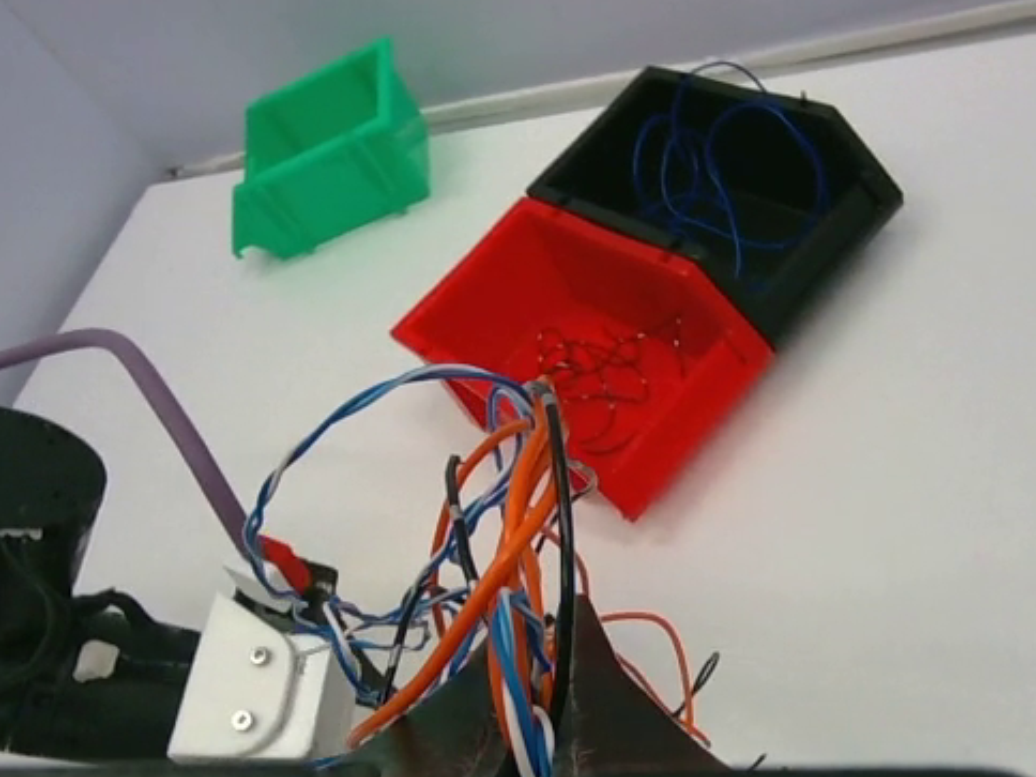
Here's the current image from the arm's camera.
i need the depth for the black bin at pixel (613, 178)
It's 52.4 cm away.

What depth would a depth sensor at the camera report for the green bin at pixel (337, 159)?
The depth is 63.5 cm.

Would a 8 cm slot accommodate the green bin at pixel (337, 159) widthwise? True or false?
false

